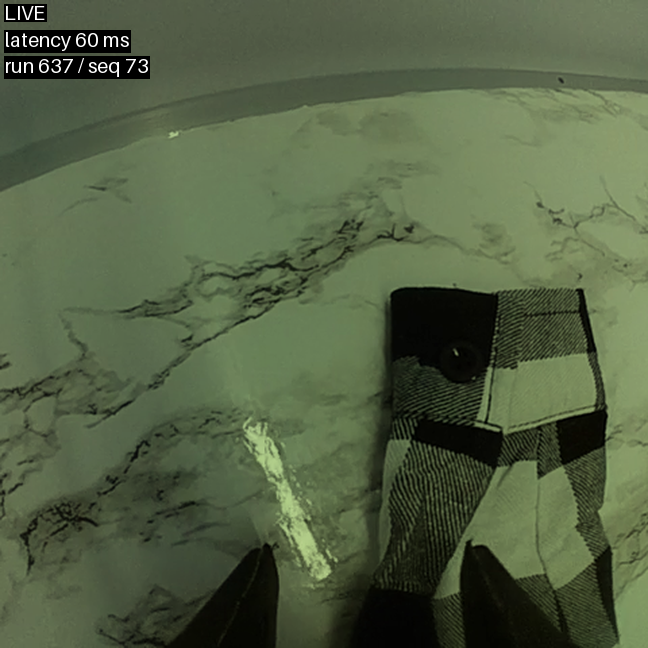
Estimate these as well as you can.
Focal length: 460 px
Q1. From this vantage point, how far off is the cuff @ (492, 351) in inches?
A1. 4.9 in

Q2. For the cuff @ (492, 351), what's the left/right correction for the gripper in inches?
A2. right 1.4 in

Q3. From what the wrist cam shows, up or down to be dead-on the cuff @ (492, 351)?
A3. up

